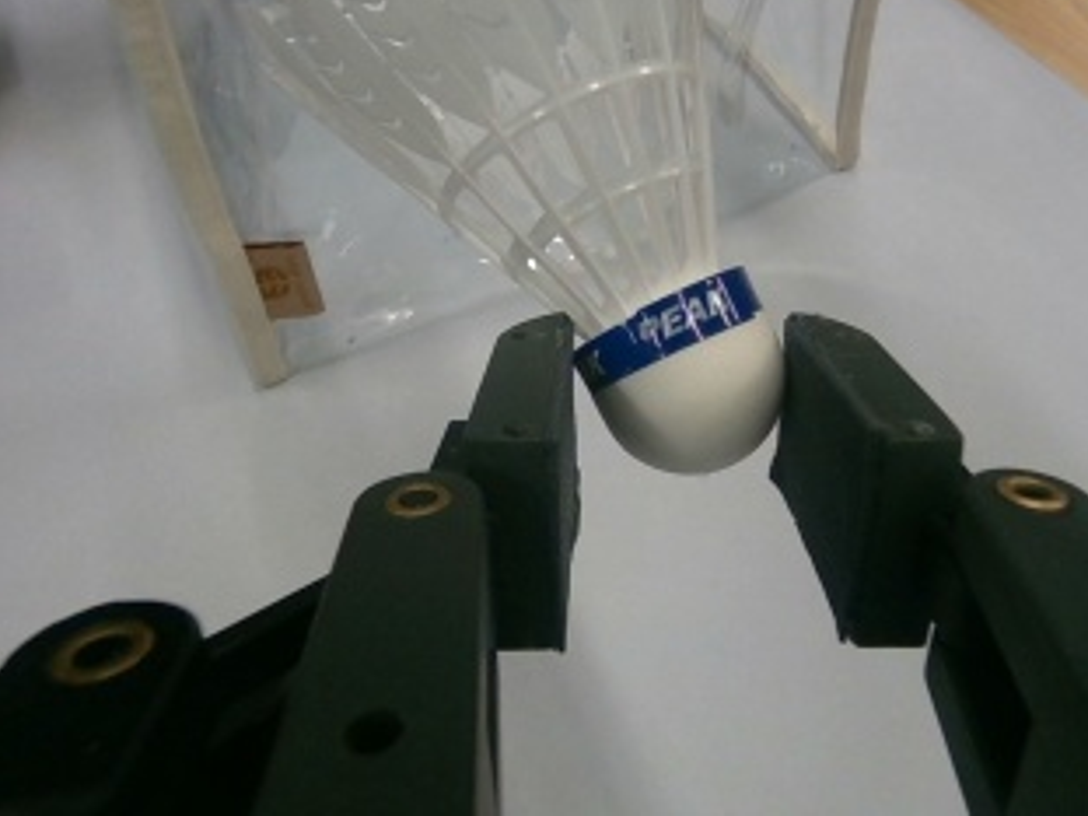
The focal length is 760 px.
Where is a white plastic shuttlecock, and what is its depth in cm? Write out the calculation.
Position in the image: (505, 85)
Endpoints: (477, 244), (699, 35)
Span in the image = √((699 − 477)² + (244 − 35)²) = 305 px
Actual span ≈ 4.0 cm
Distance from the camera = focal length × actual span / span in the image = 760 × 4.0 / 305 = 10.0 cm
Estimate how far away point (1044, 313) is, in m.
0.280
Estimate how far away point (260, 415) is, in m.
0.262
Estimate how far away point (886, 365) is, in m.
0.092
